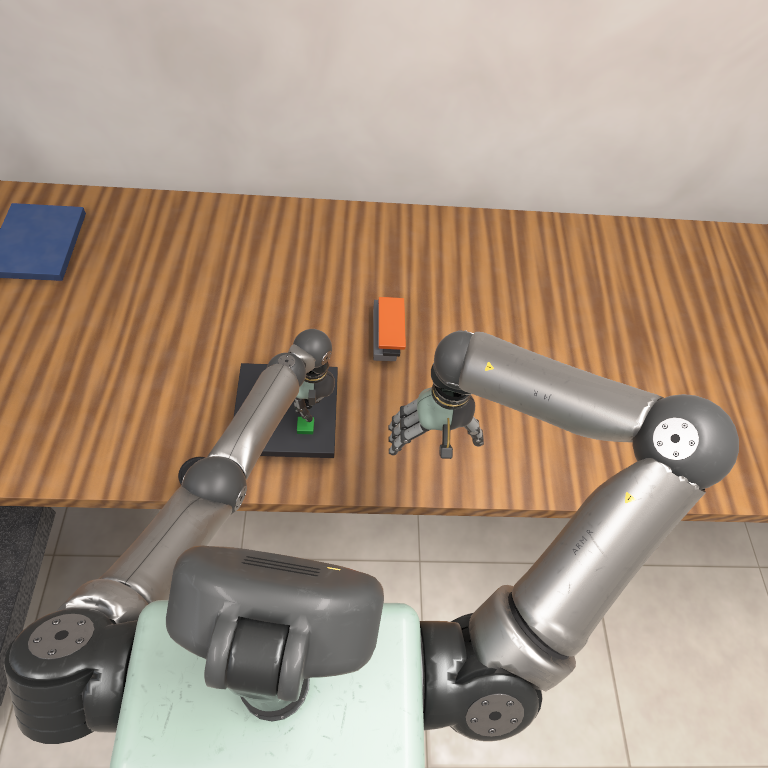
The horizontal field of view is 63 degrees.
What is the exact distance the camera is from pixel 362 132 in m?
2.16

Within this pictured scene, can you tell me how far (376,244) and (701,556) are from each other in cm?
157.1

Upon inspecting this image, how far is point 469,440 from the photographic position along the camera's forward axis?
60.93 inches

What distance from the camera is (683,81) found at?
6.599ft

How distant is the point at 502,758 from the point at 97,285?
1.77 metres

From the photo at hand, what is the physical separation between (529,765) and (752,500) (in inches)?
39.58

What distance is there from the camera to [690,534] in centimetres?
226.8

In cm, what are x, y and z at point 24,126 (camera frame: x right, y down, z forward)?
(-121.4, -86.9, 213.4)

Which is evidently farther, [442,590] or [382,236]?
[442,590]

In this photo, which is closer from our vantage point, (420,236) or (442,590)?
(420,236)

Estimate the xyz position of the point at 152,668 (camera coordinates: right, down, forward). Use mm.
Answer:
(-232, 285, 634)

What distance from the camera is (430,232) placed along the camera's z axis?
75.48 inches

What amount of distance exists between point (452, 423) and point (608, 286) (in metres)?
1.10

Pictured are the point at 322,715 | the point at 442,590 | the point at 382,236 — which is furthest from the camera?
the point at 442,590

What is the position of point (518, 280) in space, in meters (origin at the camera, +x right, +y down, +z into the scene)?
(0.392, -0.302, 1.841)

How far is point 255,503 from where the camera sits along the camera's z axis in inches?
55.89

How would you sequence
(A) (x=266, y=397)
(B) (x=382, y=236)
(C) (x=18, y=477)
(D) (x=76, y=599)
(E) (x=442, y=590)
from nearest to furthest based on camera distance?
(D) (x=76, y=599) → (A) (x=266, y=397) → (C) (x=18, y=477) → (B) (x=382, y=236) → (E) (x=442, y=590)

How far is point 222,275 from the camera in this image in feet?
5.78

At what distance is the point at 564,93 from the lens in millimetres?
2044

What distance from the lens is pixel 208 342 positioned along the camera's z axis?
1640 millimetres

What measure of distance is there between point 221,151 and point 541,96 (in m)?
1.10

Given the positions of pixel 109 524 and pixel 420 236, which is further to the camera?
pixel 109 524

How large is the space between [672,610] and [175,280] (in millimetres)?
1899
